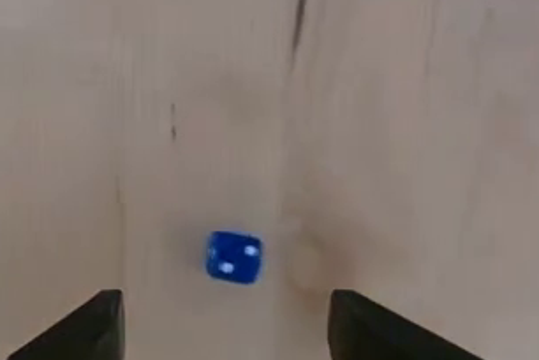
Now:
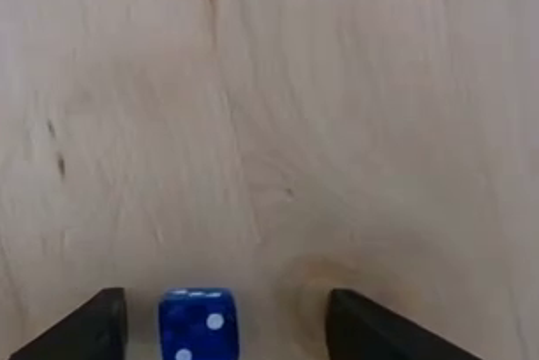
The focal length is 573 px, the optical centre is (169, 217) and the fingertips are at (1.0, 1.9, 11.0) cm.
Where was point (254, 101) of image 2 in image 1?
[300, 127]
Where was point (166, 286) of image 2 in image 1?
[216, 227]
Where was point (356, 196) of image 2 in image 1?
[341, 203]
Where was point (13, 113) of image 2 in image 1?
[153, 92]
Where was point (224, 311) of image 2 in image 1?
[256, 246]
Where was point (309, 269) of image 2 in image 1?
[303, 239]
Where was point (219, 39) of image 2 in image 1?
[290, 87]
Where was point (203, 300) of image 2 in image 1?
[243, 237]
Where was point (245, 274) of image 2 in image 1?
[266, 232]
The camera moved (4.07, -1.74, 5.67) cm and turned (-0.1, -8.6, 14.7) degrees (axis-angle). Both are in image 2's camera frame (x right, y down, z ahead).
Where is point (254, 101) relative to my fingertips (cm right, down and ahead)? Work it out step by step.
Same point in image 1: (300, 127)
Lens distortion: small
Corrected for the turn = (300, 127) rotated by (0.1, 8.6, -14.7) degrees = (364, 79)
Shift in x = 364 - 254 = 110 px
Pixels from centre = 364 - 169 = 195 px
Depth = (focal length * move right - pixels from centre * move ahead) / shift = (573 * 4.07 - 195 * 5.67) / 110 = (2332.11 - 1105.65) / 110 = 1226.46 / 110 = 11.1 cm
Right of the camera = (x - centre x) * depth / focal length = (254 - 169) * 11.1 / 573 = 1.6 cm
Down from the camera = (y - centre y) * depth / focal length = (101 - 217) * 11.1 / 573 = -2.2 cm
Offset = (right, down, depth) - fingertips = (1.6, -2.2, 11.1) - (1.0, 1.9, 11.0) = (0.6, -4.1, 0.1) cm
Between the fingers? no
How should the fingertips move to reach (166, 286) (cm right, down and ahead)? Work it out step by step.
Same point in image 1: (216, 227)
Lens distortion: small
Corrected for the turn = (216, 227) rotated by (0.1, 8.6, -14.7) degrees = (304, 203)
Shift in x = 304 - 166 = 138 px
Pixels from centre = 304 - 169 = 135 px
Depth = (focal length * move right - pixels from centre * move ahead) / shift = (573 * 4.07 - 135 * 5.67) / 138 = (2332.11 - 765.45) / 138 = 1566.66 / 138 = 11.4 cm
Right of the camera = (x - centre x) * depth / focal length = (166 - 169) * 11.4 / 573 = -0.1 cm
Down from the camera = (y - centre y) * depth / focal length = (286 - 217) * 11.4 / 573 = 1.4 cm
Offset = (right, down, depth) - fingertips = (-0.1, 1.4, 11.4) - (1.0, 1.9, 11.0) = (-1.1, -0.5, 0.4) cm
Between the fingers? maybe
